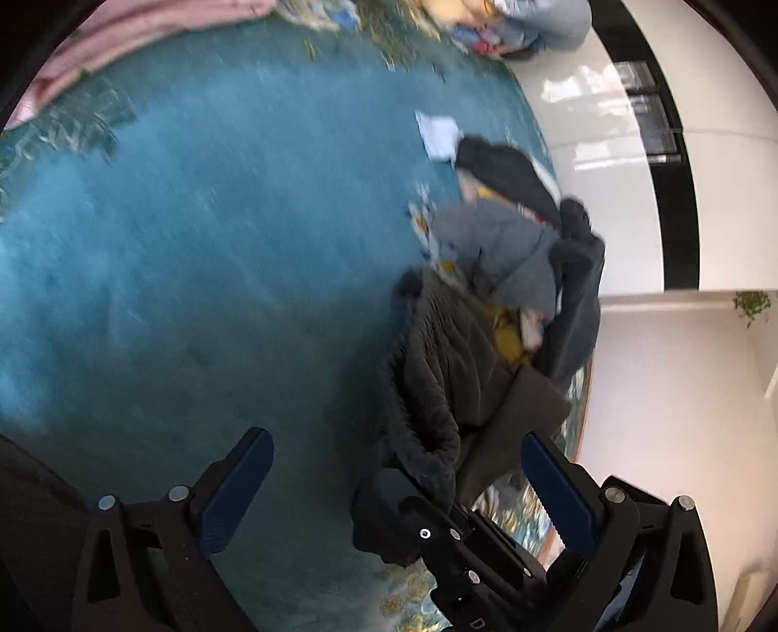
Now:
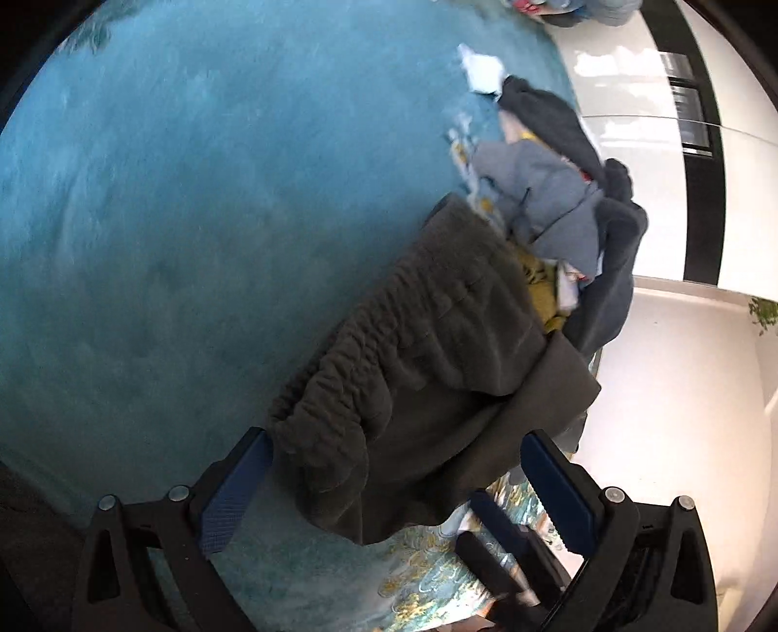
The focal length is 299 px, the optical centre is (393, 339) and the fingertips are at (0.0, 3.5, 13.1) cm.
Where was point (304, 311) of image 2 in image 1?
[301, 377]
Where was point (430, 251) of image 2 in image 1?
[397, 318]
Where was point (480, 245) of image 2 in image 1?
[440, 306]
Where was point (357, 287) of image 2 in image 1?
[340, 354]
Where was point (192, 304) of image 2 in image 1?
[217, 377]
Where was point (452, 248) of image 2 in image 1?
[415, 312]
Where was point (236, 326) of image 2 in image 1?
[251, 391]
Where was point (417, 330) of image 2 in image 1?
[395, 382]
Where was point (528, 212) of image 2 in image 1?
[484, 268]
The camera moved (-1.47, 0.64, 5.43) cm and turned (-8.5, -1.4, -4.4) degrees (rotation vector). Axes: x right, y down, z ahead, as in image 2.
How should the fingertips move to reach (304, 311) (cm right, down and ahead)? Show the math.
Same point in image 1: (301, 377)
Lens distortion: small
Without the rotation = (301, 377) rotated by (8.5, 1.4, 4.4) degrees = (309, 326)
Disparity in y = 326 - 311 = 15 px
Pixels from centre = 326 - 339 = -13 px
Depth = (focal length * move down - pixels from centre * move ahead) / disparity = (299 * 0.64 - (-13) * 5.43) / 15 = (191.36 - (-70.59)) / 15 = 261.95 / 15 = 17.5 cm
Right of the camera ≈ -5.4 cm
Down from the camera ≈ -1.7 cm
From the fingertips = (right, down, depth) - fingertips = (-5.4, -1.7, 17.5) - (0.0, 3.5, 13.1) = (-5.4, -5.2, 4.4) cm
Between the fingers? no
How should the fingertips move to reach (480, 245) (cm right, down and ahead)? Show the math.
Same point in image 1: (440, 306)
Lens distortion: too large to triangulate
Depth by eye ≈ 18.1 cm
Right of the camera ≈ 5.6 cm
Down from the camera ≈ -6.1 cm
From the fingertips = (right, down, depth) - fingertips = (5.6, -6.1, 18.1) - (0.0, 3.5, 13.1) = (5.6, -9.6, 5.0) cm
Between the fingers? no
